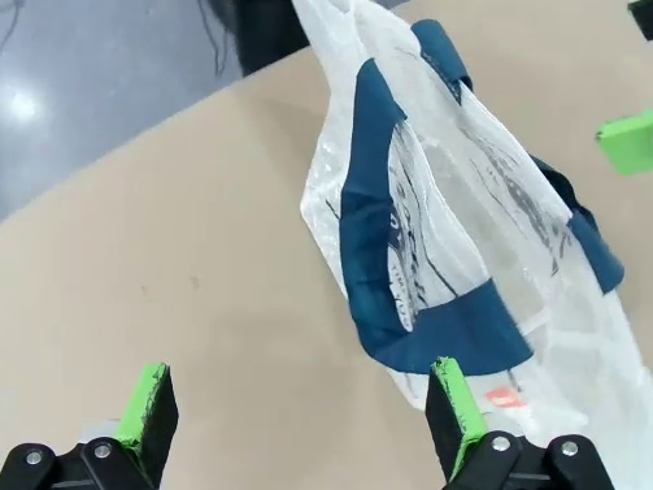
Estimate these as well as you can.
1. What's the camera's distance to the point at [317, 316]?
0.47 meters
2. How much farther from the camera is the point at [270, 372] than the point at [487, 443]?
0.36 meters
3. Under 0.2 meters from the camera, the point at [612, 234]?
Nope
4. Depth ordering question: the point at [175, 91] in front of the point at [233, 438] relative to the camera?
Nope
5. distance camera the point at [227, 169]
0.50 meters
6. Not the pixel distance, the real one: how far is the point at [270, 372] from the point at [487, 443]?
0.38 meters
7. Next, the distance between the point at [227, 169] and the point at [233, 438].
0.29 meters
